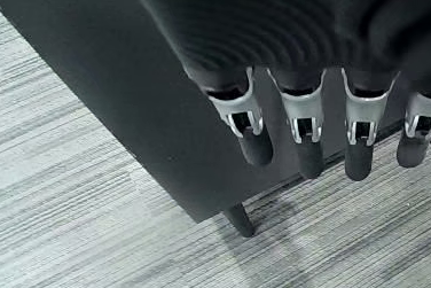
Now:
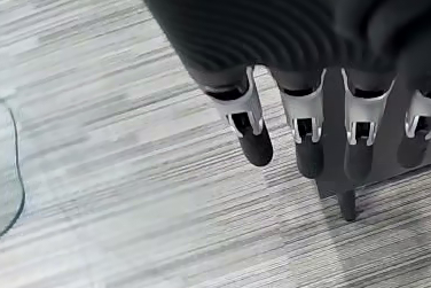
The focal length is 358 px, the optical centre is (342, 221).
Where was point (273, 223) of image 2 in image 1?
[165, 254]
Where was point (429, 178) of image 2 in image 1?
[320, 181]
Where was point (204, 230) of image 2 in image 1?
[84, 278]
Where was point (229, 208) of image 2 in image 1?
[111, 248]
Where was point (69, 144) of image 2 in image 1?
out of view
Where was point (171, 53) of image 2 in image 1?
[11, 87]
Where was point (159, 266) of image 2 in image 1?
out of view
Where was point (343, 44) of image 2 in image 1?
on the gripper
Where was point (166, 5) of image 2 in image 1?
on the gripper
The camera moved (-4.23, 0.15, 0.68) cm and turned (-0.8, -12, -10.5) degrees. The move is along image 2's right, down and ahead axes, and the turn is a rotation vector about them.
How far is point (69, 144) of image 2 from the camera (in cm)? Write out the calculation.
Match in image 1: out of view, so can't triangulate
Depth ~ 65.5 cm
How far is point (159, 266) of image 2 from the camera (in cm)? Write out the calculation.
Match in image 1: out of view, so can't triangulate
Depth ~ 59.8 cm
